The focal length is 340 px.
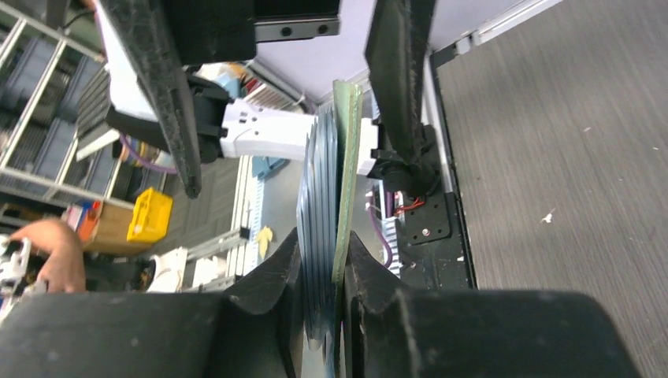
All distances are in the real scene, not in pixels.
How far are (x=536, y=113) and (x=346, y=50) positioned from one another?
1.271 ft

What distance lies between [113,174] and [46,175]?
529 millimetres

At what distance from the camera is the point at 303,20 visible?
17.7 cm

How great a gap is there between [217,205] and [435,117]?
2411 millimetres

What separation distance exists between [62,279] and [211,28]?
0.866 meters

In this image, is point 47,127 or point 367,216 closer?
point 367,216

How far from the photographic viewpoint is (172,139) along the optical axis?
127 millimetres

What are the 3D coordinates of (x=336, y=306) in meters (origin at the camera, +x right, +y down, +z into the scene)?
(0.002, 0.034, 0.102)

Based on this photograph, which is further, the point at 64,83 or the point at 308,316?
the point at 64,83

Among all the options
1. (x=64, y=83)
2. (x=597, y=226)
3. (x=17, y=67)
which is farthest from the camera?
(x=64, y=83)

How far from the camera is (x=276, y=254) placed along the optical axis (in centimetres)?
10.8

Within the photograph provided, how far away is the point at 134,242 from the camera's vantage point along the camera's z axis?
126.84 inches

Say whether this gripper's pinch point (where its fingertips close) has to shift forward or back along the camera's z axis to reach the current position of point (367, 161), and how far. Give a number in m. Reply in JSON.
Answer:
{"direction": "forward", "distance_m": 0.283}

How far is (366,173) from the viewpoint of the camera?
18.01 inches

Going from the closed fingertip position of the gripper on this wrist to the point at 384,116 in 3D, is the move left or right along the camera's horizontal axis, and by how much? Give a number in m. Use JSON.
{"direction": "right", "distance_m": 0.030}

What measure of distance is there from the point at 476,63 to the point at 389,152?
10.63 inches

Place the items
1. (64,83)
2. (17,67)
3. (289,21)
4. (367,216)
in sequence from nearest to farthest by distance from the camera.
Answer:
(289,21), (367,216), (17,67), (64,83)

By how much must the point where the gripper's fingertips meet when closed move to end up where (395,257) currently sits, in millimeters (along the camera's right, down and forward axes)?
(107, 82, 387)

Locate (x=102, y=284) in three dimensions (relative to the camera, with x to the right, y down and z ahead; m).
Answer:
(-0.601, 0.241, 0.890)

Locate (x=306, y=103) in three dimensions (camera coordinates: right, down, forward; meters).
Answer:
(-0.056, -0.210, 0.800)

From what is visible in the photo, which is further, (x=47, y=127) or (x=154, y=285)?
(x=47, y=127)

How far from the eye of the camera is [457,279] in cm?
46.3

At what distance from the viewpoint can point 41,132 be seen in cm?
303.7

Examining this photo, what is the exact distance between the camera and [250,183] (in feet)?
2.961

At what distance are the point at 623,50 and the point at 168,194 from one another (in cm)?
374.6

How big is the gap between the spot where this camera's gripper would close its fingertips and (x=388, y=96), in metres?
0.071

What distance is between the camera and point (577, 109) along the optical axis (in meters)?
0.434
